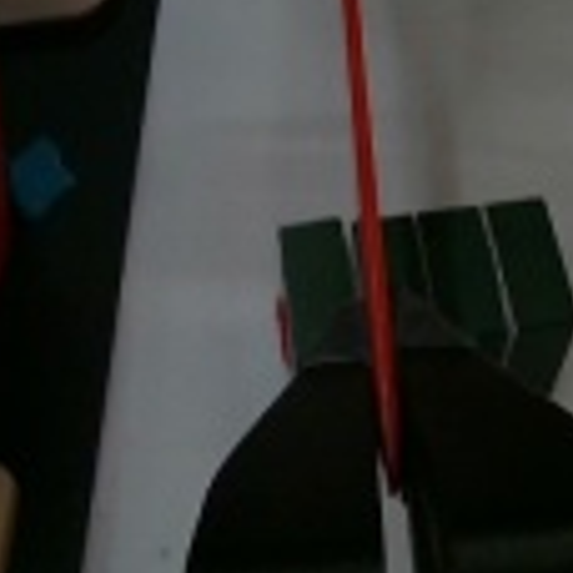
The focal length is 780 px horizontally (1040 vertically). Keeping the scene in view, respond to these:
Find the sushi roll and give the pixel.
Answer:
(419, 283)

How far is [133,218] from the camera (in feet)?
0.965

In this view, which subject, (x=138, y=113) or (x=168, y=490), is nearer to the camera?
(x=168, y=490)

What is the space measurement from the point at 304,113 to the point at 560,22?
0.403ft

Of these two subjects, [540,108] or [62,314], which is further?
[540,108]

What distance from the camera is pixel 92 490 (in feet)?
0.822

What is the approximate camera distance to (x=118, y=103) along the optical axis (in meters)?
0.319

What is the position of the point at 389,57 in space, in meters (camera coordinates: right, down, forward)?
(0.044, -0.074, 0.327)

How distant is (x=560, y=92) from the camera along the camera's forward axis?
0.317m

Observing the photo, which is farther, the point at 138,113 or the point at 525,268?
the point at 138,113

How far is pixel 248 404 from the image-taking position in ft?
0.855

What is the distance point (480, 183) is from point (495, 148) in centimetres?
1.6

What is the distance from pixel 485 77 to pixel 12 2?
0.206m

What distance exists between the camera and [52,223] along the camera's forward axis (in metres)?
0.294

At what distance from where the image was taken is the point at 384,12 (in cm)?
33.9

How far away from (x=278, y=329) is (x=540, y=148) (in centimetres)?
12.2

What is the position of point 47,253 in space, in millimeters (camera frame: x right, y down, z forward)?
(-86, -9, 289)

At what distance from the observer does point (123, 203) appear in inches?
11.71
